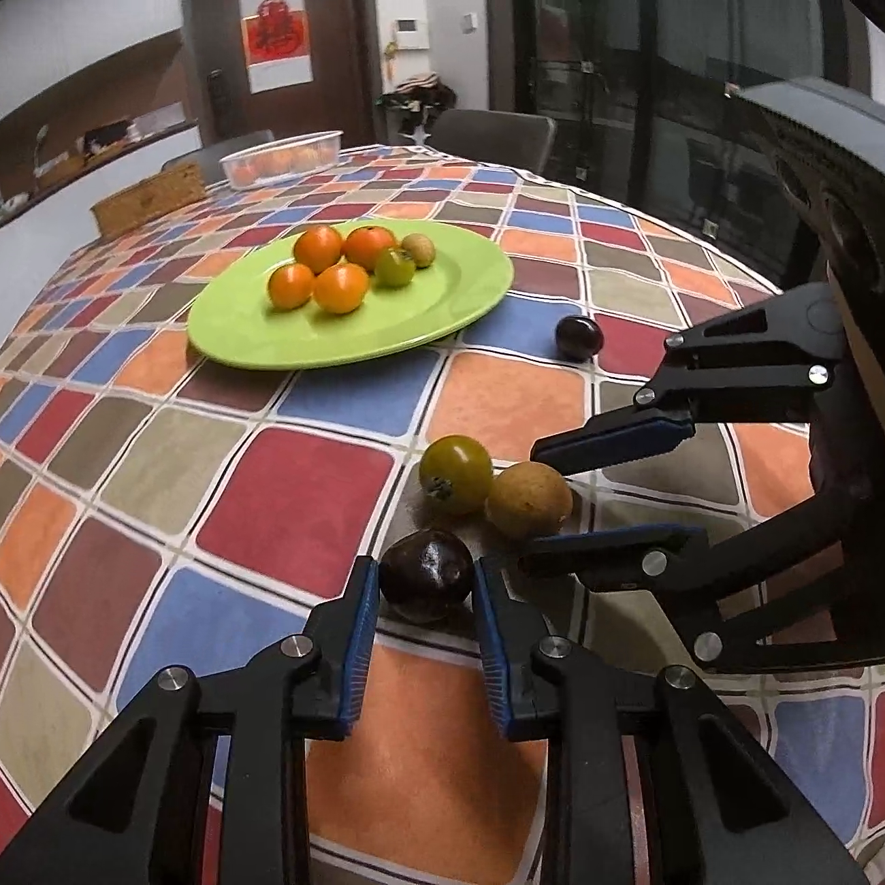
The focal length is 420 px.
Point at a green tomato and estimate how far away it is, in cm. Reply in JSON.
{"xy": [455, 472], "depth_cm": 13.8}
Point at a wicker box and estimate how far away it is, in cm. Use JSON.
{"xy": [149, 201], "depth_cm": 60.2}
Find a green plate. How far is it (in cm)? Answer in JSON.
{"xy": [470, 286], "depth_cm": 24.4}
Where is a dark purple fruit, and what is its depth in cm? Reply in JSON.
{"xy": [425, 576], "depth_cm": 11.2}
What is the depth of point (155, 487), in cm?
17.0
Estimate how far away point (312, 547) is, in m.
0.148
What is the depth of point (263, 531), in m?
0.154
